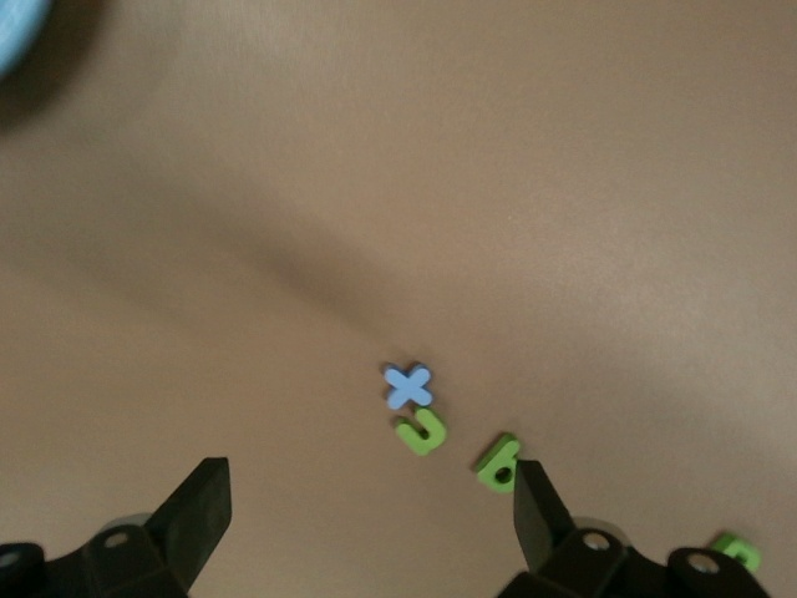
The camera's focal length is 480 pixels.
**hmm, the blue plus seen at (x=407, y=385)... left of my hand or right?**
From the hand's current position, the blue plus seen at (x=407, y=385) is to the right.

**From the camera, how far is the blue plus seen at (x=407, y=385)?**
The depth at the blue plus seen at (x=407, y=385) is 265 mm.

